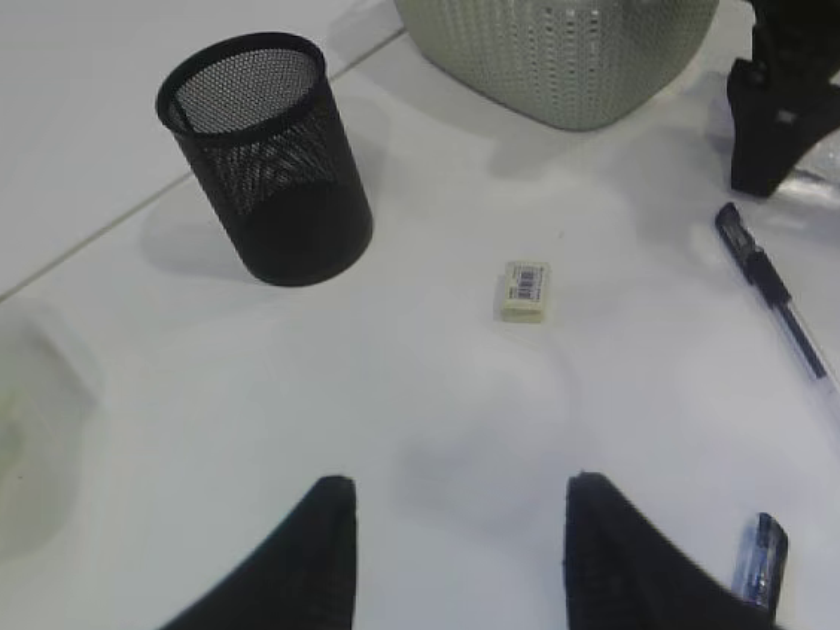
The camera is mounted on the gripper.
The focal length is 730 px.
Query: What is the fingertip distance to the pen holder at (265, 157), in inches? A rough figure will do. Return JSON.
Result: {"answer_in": 10}
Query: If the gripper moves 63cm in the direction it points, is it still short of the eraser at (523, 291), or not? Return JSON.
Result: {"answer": false}
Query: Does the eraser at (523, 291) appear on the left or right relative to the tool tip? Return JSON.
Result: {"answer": "right"}
